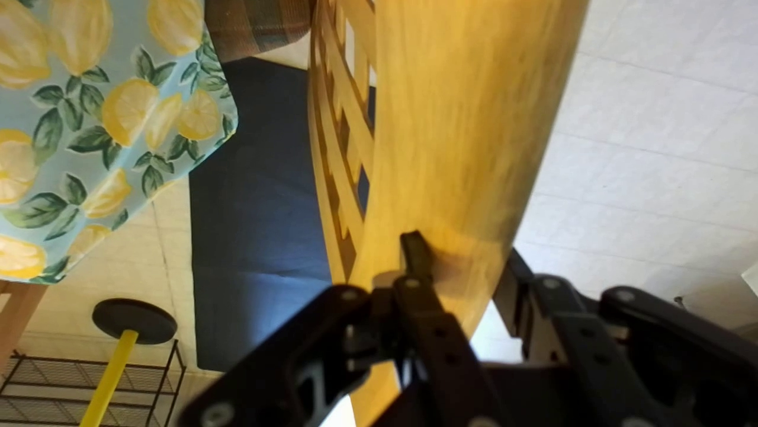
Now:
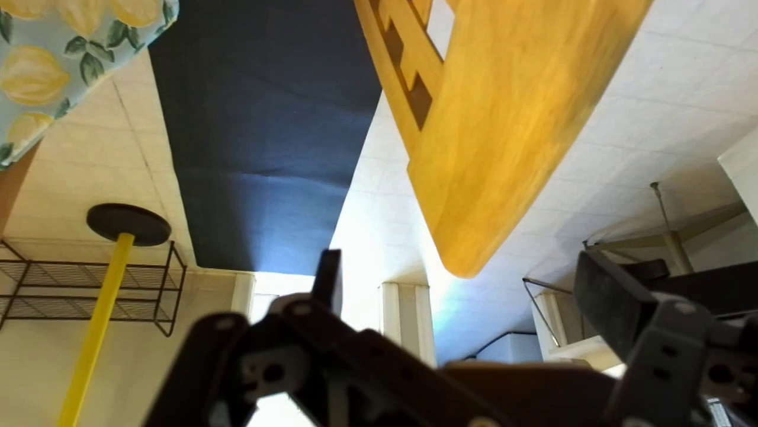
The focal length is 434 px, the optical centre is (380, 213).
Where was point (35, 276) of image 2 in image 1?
[26, 373]
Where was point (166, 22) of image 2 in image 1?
[226, 134]
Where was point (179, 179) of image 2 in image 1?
[195, 276]
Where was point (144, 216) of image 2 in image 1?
[152, 312]
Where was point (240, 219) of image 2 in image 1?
[250, 319]
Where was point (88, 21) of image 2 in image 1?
[159, 137]
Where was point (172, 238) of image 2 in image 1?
[176, 337]
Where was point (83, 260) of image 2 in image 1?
[80, 356]
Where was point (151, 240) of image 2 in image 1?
[155, 338]
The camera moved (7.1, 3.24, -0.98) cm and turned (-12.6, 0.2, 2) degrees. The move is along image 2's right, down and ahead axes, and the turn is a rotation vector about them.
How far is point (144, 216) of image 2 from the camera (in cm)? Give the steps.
In image 1: (152, 312)
Lens distortion: small
Without the rotation = (152, 312) rotated by (12.6, -0.2, -2) degrees = (158, 223)
Parallax in x = 158 - 144 = 14 px
Pixels from centre = 158 - 380 = -222 px
Depth = (focal length * move right - pixels from centre * move ahead) / parallax = (434 * 7.1 - (-222) * (-0.98)) / 14 = (3081.4 - 217.56) / 14 = 2863.84 / 14 = 204.6 cm
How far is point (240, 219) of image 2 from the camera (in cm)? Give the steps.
In image 1: (250, 319)
Lens distortion: small
Without the rotation = (250, 319) rotated by (12.6, -0.2, -2) degrees = (254, 226)
Parallax in x = 254 - 240 = 14 px
Pixels from centre = 254 - 380 = -126 px
Depth = (focal length * move right - pixels from centre * move ahead) / parallax = (434 * 7.1 - (-126) * (-0.98)) / 14 = (3081.4 - 123.48) / 14 = 2957.92 / 14 = 211.3 cm
